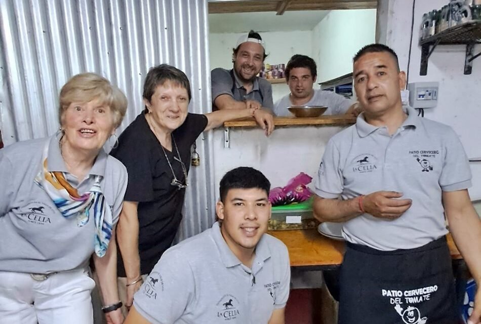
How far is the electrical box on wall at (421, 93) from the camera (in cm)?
177.8
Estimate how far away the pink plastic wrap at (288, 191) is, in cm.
178.1
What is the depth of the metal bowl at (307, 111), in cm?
170.8
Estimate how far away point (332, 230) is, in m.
1.616
